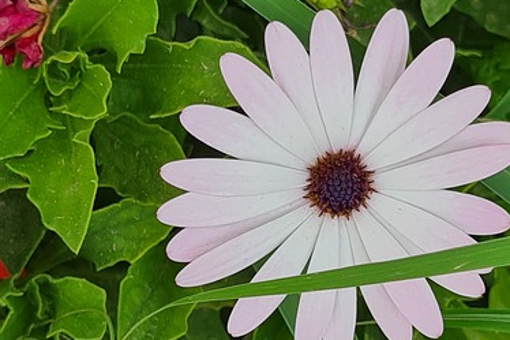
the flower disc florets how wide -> around 1.2 centimetres
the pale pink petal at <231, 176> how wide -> around 0.6 centimetres
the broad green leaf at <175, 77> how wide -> around 1.3 centimetres
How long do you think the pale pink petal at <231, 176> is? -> around 2.6 centimetres
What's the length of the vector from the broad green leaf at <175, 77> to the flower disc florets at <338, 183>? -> around 3.5 centimetres
